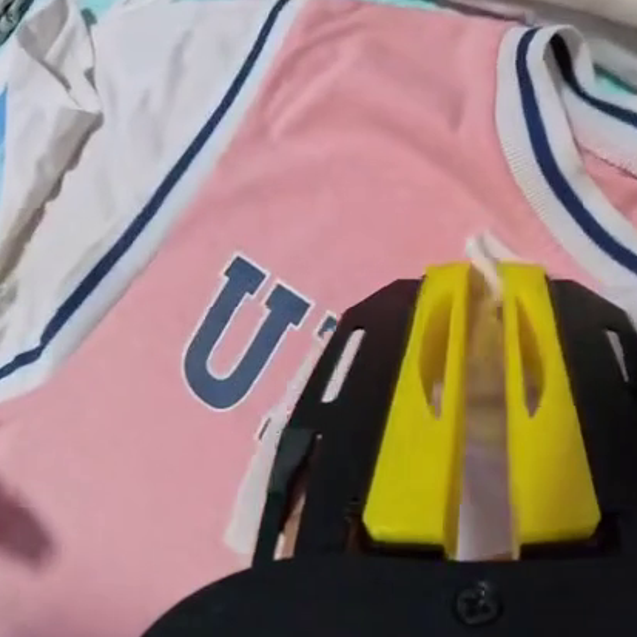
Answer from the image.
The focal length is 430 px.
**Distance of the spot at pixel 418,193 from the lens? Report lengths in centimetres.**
Somewhere near 15.0 cm.

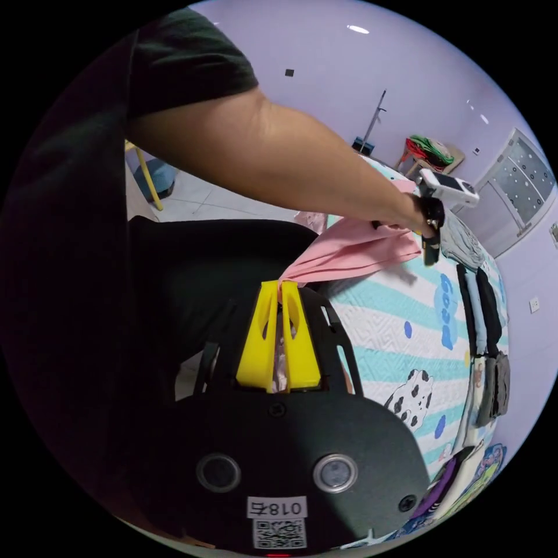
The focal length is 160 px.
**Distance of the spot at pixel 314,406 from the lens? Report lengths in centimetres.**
Somewhere near 4.5 cm.

